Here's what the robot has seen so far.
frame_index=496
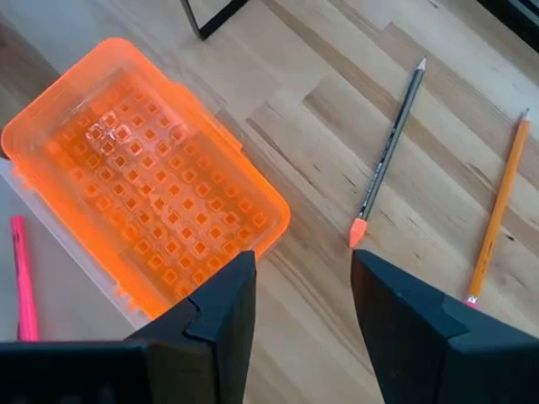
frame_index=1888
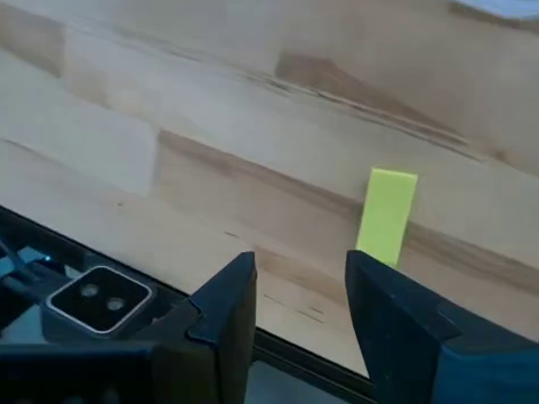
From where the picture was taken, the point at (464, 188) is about 164 mm away.
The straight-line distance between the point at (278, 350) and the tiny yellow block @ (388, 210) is 106 mm.
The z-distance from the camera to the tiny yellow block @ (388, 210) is 175 mm.
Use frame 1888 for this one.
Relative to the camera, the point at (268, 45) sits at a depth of 170 mm.
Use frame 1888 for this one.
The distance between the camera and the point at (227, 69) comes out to 178 mm.
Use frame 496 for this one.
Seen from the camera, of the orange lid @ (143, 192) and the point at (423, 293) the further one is the orange lid @ (143, 192).
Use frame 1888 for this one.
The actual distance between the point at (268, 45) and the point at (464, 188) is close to 109 mm.
